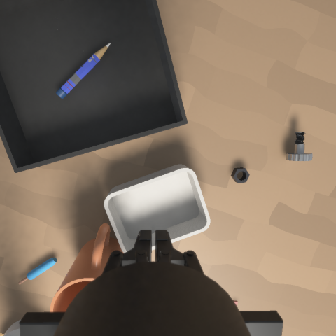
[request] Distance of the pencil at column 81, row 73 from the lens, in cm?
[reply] approx. 24.0 cm
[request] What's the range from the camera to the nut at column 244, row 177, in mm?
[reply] approx. 290 mm
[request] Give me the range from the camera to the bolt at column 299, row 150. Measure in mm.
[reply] approx. 279 mm
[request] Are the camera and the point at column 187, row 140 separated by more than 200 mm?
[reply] yes
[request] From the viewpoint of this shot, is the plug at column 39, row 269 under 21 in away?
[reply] yes
